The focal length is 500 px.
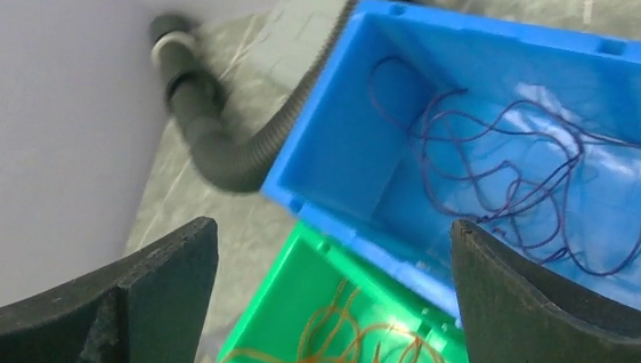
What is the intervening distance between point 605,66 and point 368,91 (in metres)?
0.162

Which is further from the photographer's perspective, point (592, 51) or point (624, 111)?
point (624, 111)

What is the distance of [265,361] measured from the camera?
36.8 centimetres

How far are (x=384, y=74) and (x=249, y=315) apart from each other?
0.652ft

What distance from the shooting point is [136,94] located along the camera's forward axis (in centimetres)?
68.1

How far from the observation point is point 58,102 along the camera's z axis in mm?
607

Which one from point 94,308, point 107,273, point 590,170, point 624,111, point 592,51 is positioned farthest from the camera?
point 590,170

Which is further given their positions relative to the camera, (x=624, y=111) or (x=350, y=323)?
(x=350, y=323)

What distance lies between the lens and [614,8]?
0.337 meters

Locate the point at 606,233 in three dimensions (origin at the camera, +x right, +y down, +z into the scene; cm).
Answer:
(17.8, 3.2, 29.8)

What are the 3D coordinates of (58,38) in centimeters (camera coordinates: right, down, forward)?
(-31.3, -17.2, 60.3)

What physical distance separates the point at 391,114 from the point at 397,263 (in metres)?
0.155

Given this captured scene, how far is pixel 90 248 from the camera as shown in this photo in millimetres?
645

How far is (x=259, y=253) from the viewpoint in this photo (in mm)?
482

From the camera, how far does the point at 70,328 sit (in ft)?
0.246

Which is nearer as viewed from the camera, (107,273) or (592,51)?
(107,273)

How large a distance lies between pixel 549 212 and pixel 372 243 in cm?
13.5

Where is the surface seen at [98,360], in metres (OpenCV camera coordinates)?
(-0.036, 0.029, 0.083)

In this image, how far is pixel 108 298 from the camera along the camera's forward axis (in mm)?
88

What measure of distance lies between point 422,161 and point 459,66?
0.086m

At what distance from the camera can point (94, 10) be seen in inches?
24.87

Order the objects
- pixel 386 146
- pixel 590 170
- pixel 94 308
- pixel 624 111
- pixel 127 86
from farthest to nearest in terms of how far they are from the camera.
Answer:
pixel 127 86 > pixel 386 146 > pixel 590 170 > pixel 624 111 > pixel 94 308
